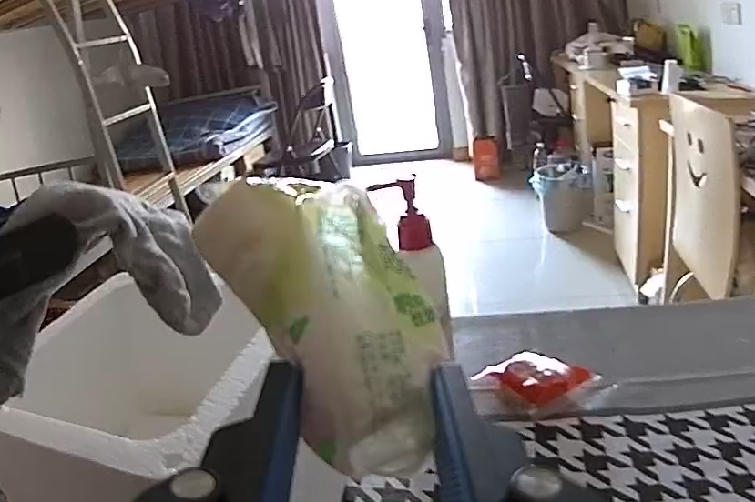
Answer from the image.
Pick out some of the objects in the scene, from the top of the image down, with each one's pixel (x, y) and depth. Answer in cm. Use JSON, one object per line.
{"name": "gray trash bin", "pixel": [565, 193], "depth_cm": 252.6}
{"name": "red plastic packet", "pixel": [538, 381], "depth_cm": 42.2}

